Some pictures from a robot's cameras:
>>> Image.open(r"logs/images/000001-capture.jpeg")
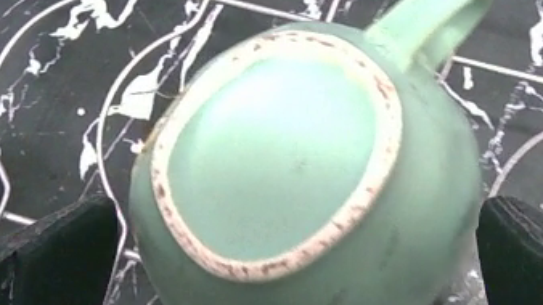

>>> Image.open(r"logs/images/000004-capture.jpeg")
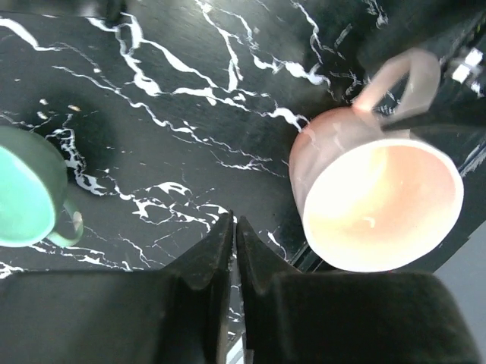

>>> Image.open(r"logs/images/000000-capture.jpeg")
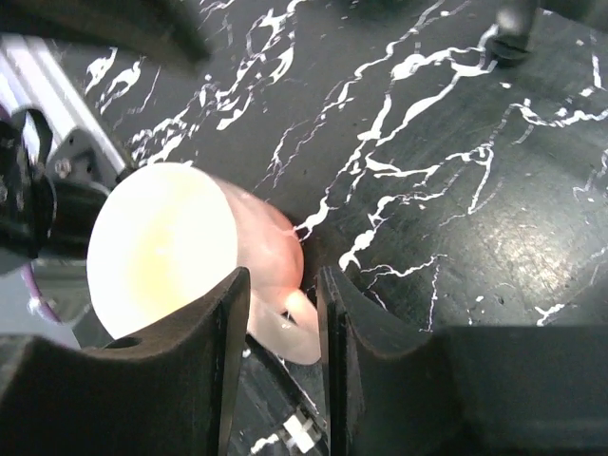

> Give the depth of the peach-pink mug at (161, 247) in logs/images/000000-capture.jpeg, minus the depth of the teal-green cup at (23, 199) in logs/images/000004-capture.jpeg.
-4.7 cm
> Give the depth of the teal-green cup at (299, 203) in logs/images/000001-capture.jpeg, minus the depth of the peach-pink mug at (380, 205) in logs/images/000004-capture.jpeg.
-10.5 cm
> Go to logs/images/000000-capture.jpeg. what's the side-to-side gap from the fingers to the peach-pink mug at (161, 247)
6.8 cm left
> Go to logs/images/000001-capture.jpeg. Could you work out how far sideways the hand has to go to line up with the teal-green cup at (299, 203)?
0.2 cm right
